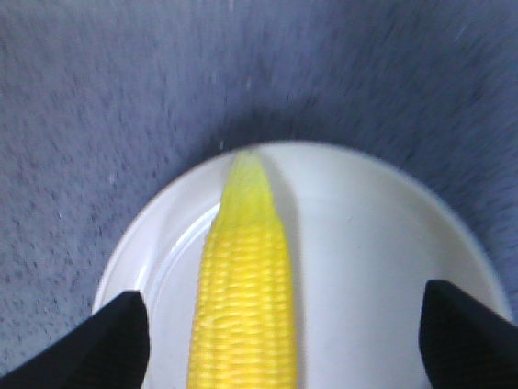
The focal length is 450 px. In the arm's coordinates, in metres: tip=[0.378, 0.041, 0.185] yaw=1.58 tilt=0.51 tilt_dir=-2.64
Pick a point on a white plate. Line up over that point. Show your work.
White plate: pixel (372, 234)
Spot straight below the gripper: (334, 277)
Gap right in the image ≈ 0.019 m
Gap up in the image ≈ 0.022 m
Image right, in the arm's axes = (cos(yaw), sin(yaw)) = (cos(1.58), sin(1.58)) = (-0.009, 1.000)
Image up, in the arm's axes = (-sin(yaw), cos(yaw)) = (-1.000, -0.009)
Move = gap right × image right + gap up × image up = 0.019 × (-0.009, 1.000) + 0.022 × (-1.000, -0.009) = (-0.022, 0.019) m
Goal = tip + move = (0.378, 0.041) + (-0.022, 0.019) = (0.356, 0.060) m
Distance to move = √((-0.022)² + 0.019²) = 0.029 m
Lined up before the move (within 0.02 m)? 0.029 ≥ 0.02, so no
